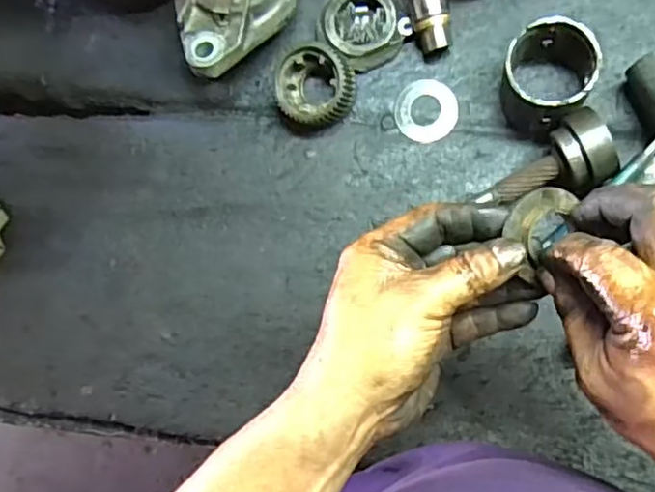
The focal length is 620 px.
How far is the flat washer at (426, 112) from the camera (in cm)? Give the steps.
Edge pixels: (426, 79), (426, 146)
True span ≈ 5.6 cm
Apparent span = 146 - 79 = 67 px
Distance = focal length × true span / apparent span = 620 × 5.6 / 67 = 51.8 cm
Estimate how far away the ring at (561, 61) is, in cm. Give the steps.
Edge pixels: (543, 17), (543, 137)
True span ≈ 9.3 cm
Apparent span = 137 - 17 = 120 px
Distance = focal length × true span / apparent span = 620 × 9.3 / 120 = 48.0 cm
